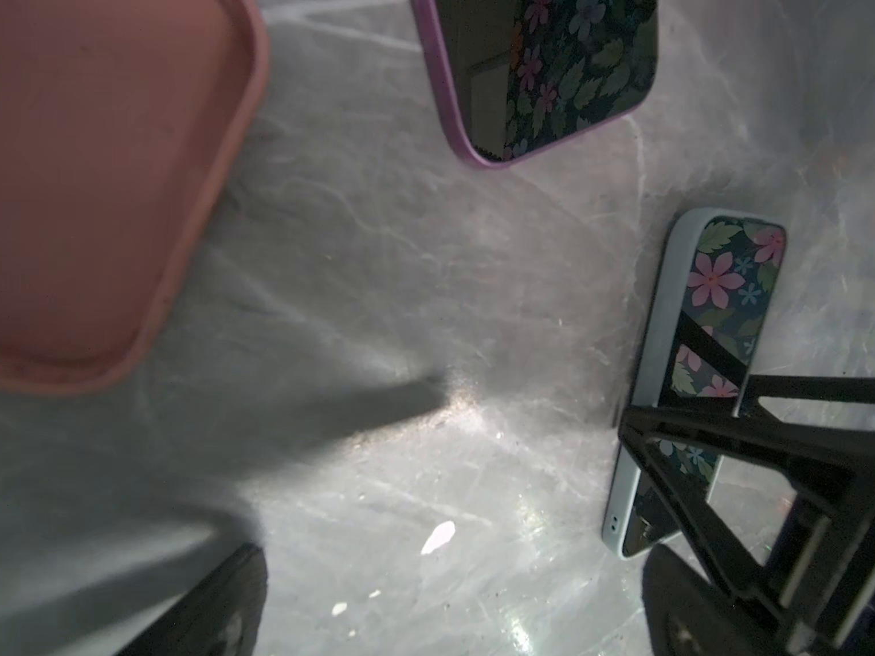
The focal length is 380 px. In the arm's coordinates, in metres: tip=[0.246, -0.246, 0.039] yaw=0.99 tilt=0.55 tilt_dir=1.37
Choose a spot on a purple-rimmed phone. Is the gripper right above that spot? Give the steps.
Purple-rimmed phone: pixel (538, 67)
Where the gripper would land: (405, 496)
Gap right in the picture ≈ 0.035 m
Gap up in the picture ≈ 0.112 m
Picture right, in the arm's axes = (cos(yaw), sin(yaw)) = (cos(0.99), sin(0.99)) = (0.549, 0.836)
Picture up, in the arm's axes = (-sin(yaw), cos(yaw)) = (-0.836, 0.549)
Move = gap right × picture right + gap up × picture up = 0.035 × (0.549, 0.836) + 0.112 × (-0.836, 0.549) = (-0.074, 0.091) m
Target = tip + move = (0.246, -0.246) + (-0.074, 0.091) = (0.172, -0.155) m
Length of the move = √((-0.074)² + 0.091²) = 0.117 m
Lined up (within 0.02 m)? 0.117 ≥ 0.02, so no
